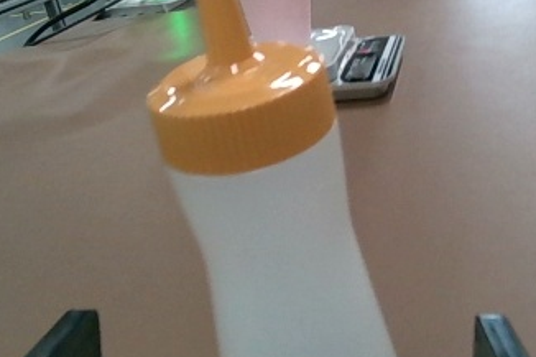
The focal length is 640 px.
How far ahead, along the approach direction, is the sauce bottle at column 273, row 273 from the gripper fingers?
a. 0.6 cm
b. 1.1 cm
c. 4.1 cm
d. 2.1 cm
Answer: d. 2.1 cm
